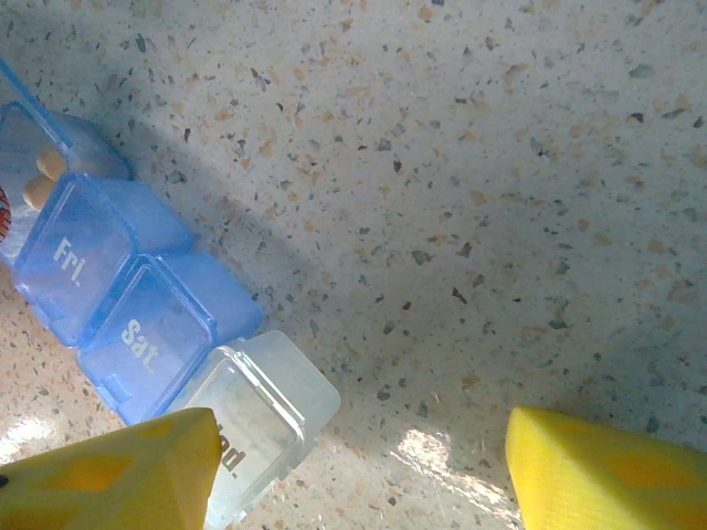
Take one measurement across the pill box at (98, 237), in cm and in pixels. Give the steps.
True span ≈ 4.2 cm
Edge pixels: (29, 301), (150, 190)
Span in the image = √((150 − 29)² + (301 − 190)²) = 164 px
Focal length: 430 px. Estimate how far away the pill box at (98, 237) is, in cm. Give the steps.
Distance = focal length × true span / span in the image = 430 × 4.2 / 164 = 11.0 cm
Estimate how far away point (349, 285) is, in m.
0.10
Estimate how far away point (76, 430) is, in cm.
14.5
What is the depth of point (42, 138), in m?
0.11
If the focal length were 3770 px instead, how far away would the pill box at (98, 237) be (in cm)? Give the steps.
Distance = focal length × true span / span in the image = 3770 × 4.2 / 164 = 96.5 cm
